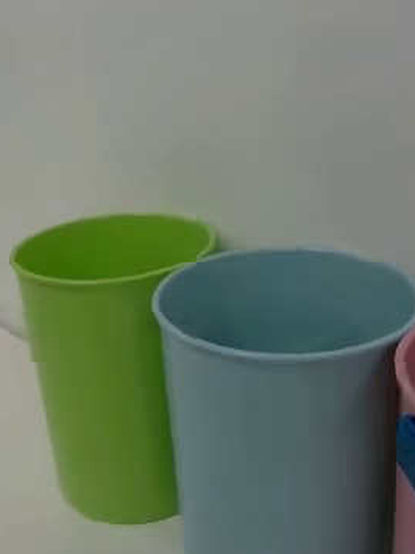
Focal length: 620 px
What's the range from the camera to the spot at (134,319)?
About 423 millimeters
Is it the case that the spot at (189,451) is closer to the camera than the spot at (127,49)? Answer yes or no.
Yes
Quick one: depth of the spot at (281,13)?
About 424 millimeters
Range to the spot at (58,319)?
About 430 millimeters
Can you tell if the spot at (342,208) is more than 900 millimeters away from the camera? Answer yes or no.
No
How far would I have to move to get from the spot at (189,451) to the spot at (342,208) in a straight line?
About 200 millimeters
